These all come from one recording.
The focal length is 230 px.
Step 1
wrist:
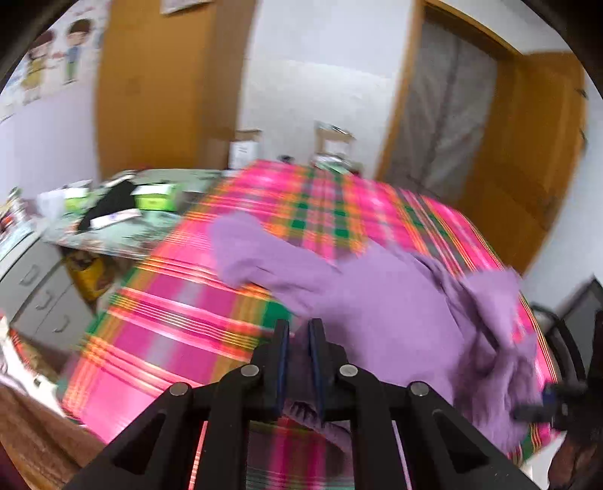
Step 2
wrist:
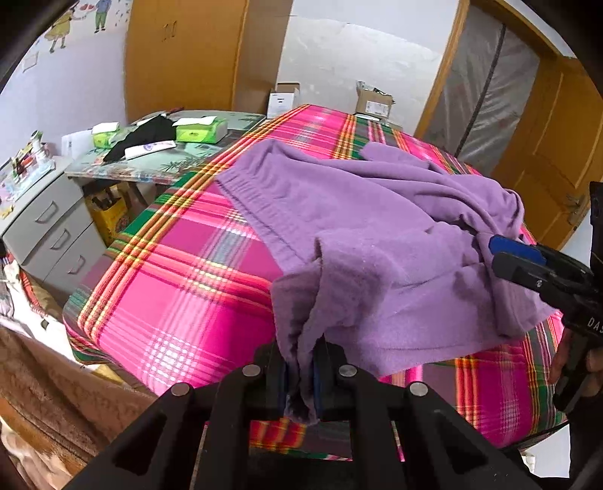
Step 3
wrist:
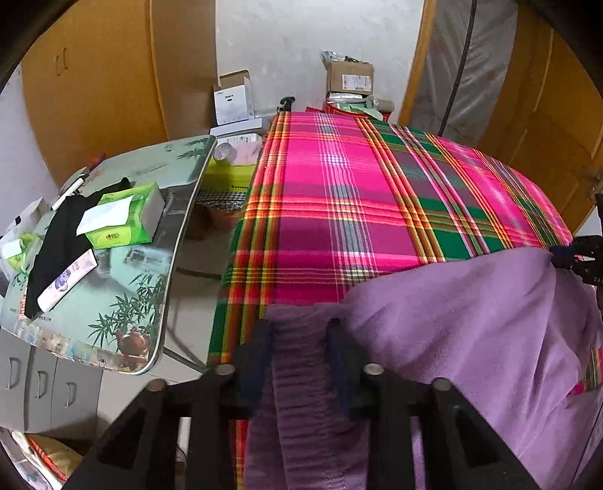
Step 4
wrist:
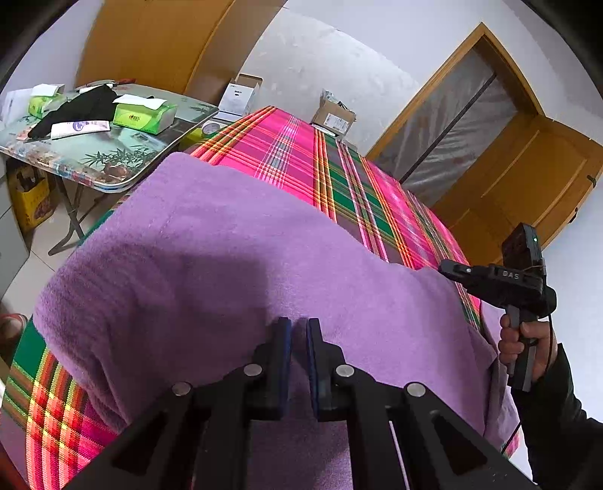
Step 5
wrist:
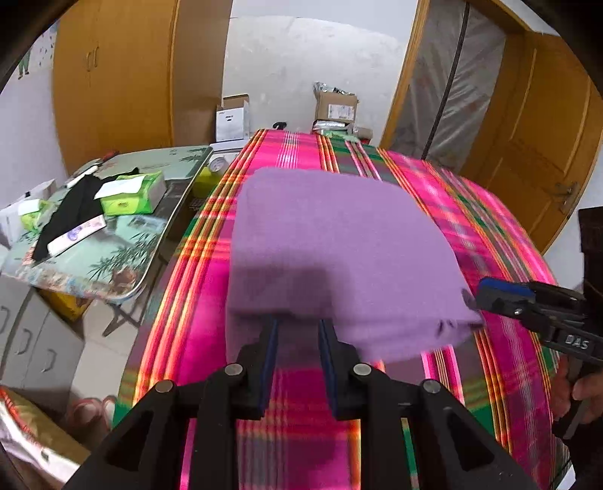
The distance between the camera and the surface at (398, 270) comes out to 17.1 centimetres.
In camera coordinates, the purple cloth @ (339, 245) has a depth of 17.4 centimetres.
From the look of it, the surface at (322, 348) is 9.6 centimetres from the camera.
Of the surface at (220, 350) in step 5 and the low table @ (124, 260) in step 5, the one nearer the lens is the surface at (220, 350) in step 5.
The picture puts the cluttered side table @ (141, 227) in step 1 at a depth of 50.9 centimetres.
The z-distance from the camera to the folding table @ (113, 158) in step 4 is 27.6 centimetres.
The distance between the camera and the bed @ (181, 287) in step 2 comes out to 14.4 centimetres.
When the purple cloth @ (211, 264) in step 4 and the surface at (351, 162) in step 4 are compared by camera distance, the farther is the surface at (351, 162) in step 4.
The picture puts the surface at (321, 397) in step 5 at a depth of 13.0 centimetres.
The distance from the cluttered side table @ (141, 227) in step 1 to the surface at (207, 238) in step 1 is 34.2 centimetres.
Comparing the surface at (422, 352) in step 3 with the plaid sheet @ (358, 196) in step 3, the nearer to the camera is the surface at (422, 352) in step 3.
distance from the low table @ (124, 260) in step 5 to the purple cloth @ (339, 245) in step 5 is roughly 35.8 centimetres
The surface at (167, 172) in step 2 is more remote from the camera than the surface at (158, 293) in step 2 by 29.5 centimetres.
